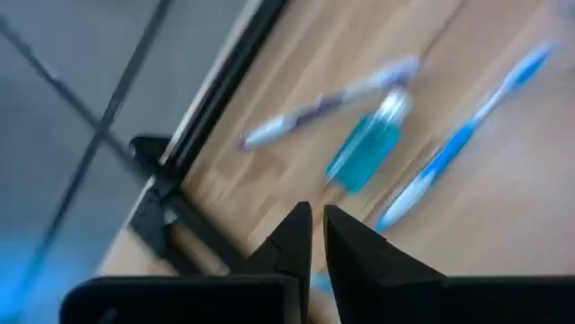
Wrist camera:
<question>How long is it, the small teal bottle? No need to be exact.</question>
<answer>Around 97mm</answer>
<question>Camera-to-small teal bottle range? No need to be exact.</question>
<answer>Around 243mm</answer>
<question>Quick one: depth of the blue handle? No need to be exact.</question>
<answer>Around 233mm</answer>
